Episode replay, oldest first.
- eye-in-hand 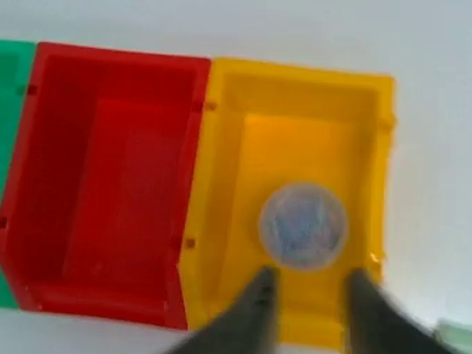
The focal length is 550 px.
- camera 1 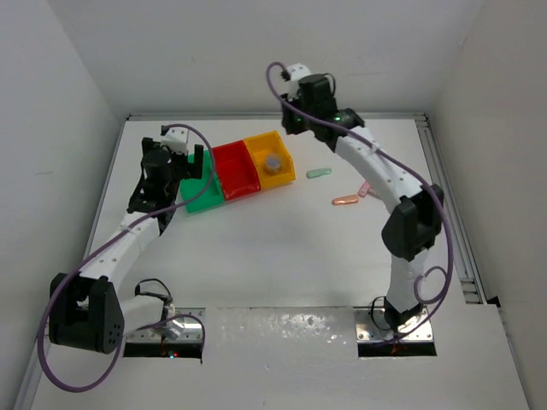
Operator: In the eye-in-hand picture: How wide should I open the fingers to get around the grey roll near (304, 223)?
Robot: 5.7 cm.
